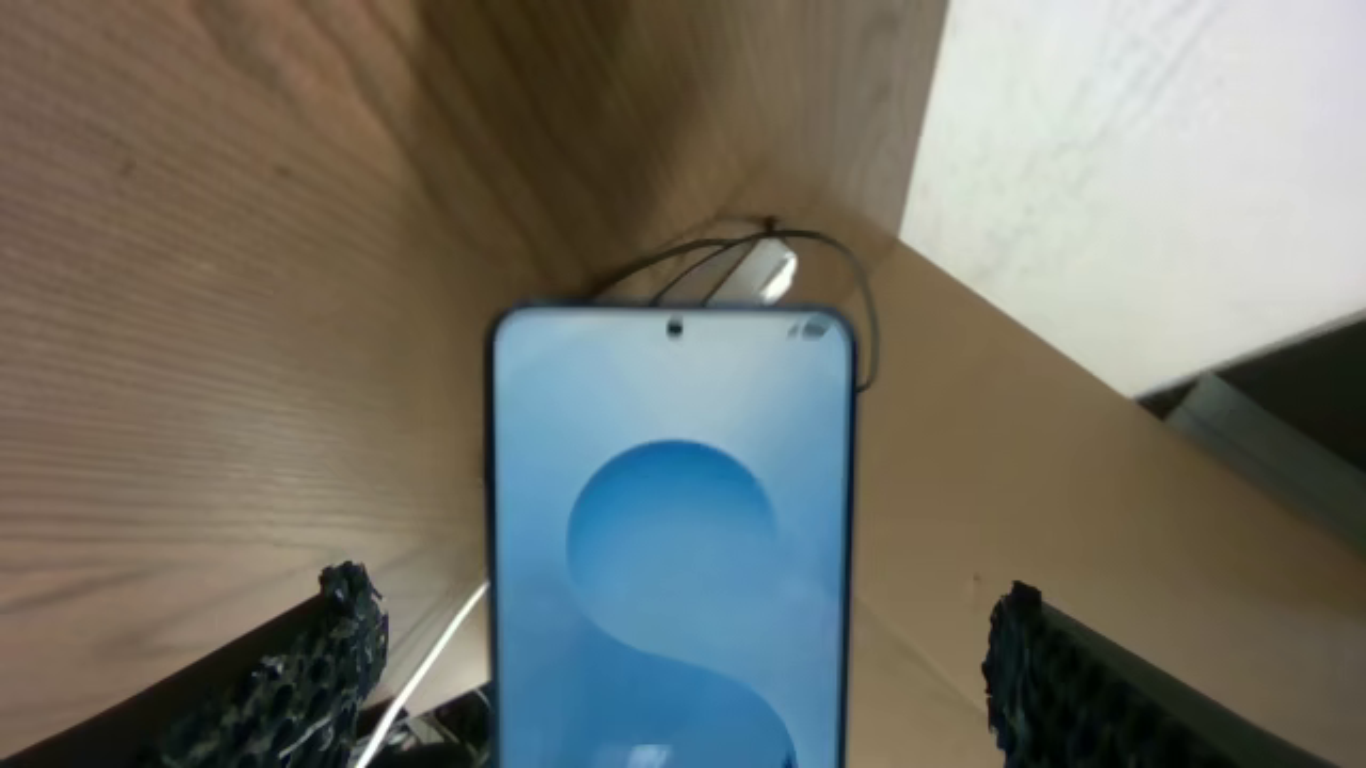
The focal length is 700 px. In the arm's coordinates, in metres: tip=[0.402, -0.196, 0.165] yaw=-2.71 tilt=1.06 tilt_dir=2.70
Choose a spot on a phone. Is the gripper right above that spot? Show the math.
Phone: pixel (671, 412)
Going straight down, the gripper lands at: (36, 21)
Error right in the image ≈ 0.030 m
Error up in the image ≈ -0.029 m
Image right, in the arm's axes = (cos(yaw), sin(yaw)) = (cos(-2.71), sin(-2.71)) = (-0.908, -0.418)
Image up, in the arm's axes = (-sin(yaw), cos(yaw)) = (0.418, -0.908)
Move = error right × image right + error up × image up = 0.030 × (-0.908, -0.418) + (-0.029) × (0.418, -0.908) = (-0.039, 0.014) m
Target = tip + move = (0.402, -0.196) + (-0.039, 0.014) = (0.363, -0.182) m
Distance to move = √((-0.039)² + 0.014²) = 0.041 m
Lined up (within 0.02 m)? 0.041 ≥ 0.02, so no
